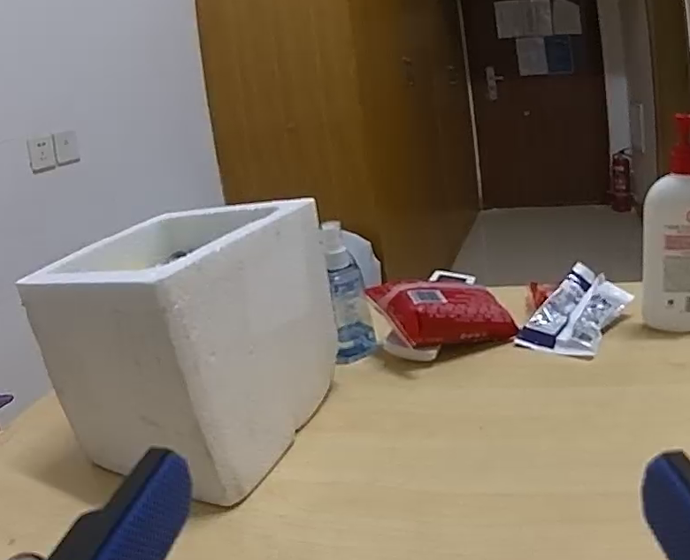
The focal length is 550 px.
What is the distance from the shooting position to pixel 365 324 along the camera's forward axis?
1.659 feet

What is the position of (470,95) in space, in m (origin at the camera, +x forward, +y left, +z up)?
(3.918, -0.931, 1.424)

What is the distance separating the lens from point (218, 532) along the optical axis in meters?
0.309

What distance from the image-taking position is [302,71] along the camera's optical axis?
172.8 centimetres

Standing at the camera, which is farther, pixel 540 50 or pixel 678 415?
pixel 540 50

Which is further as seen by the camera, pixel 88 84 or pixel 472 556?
pixel 88 84

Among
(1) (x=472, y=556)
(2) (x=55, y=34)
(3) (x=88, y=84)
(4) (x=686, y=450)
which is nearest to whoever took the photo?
(1) (x=472, y=556)

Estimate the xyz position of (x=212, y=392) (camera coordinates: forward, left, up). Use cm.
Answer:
(31.0, 7.9, -6.6)

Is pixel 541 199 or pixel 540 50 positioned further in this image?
pixel 541 199

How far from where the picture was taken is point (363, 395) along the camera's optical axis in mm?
443

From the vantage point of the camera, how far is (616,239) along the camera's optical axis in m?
2.999

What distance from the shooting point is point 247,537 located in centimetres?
30.2

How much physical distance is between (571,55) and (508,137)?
2.693 feet

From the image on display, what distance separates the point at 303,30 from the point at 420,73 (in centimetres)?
95.6

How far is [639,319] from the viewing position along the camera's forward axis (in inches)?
18.40

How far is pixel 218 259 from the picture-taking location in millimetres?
319

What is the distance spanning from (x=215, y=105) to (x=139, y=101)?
1.256ft

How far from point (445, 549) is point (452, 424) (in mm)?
122

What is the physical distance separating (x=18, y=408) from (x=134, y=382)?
1059 millimetres

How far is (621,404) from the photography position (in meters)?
0.352

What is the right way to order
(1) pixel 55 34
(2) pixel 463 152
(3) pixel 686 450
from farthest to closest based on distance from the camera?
(2) pixel 463 152, (1) pixel 55 34, (3) pixel 686 450

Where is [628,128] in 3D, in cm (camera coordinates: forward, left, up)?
(354.9, -208.7, 116.4)

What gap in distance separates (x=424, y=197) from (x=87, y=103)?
5.051 feet
